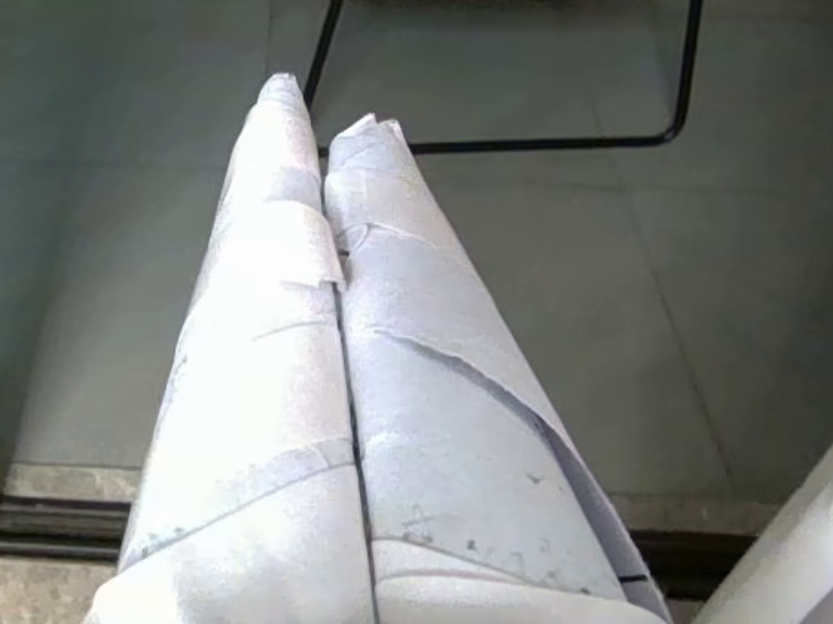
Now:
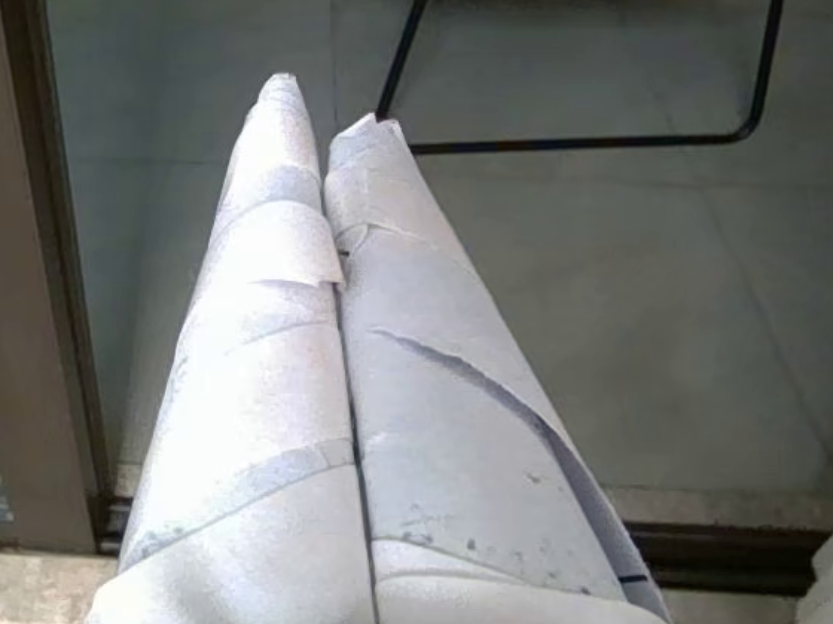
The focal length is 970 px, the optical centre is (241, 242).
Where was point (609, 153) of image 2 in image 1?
[532, 155]
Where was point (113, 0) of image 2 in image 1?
[52, 3]
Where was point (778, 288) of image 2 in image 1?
[691, 291]
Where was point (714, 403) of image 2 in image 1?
[615, 405]
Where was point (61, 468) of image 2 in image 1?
out of view
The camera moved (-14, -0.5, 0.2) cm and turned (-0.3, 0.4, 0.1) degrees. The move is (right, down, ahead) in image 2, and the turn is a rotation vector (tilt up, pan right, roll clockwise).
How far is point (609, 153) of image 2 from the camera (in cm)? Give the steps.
Same point in image 1: (532, 155)
Lens distortion: small
Without the rotation = (532, 155) rotated by (0.3, -0.4, -0.1) degrees = (525, 150)
Parallax in x = 525 - 609 = -84 px
Pixels from centre = 525 - 241 = 284 px
Depth = (focal length * move right - pixels from centre * move ahead) / parallax = (970 * (-14) - 284 * 0.2) / (-84) = (-13580 - 56.8) / (-84) = -13636.8 / (-84) = 162.3 cm
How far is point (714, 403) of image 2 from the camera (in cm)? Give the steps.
Same point in image 1: (615, 405)
Lens distortion: small
Without the rotation = (615, 405) rotated by (0.3, -0.4, -0.1) degrees = (607, 399)
Parallax in x = 607 - 714 = -107 px
Pixels from centre = 607 - 241 = 366 px
Depth = (focal length * move right - pixels from centre * move ahead) / parallax = (970 * (-14) - 366 * 0.2) / (-107) = (-13580 - 73.2) / (-107) = -13653.2 / (-107) = 127.6 cm
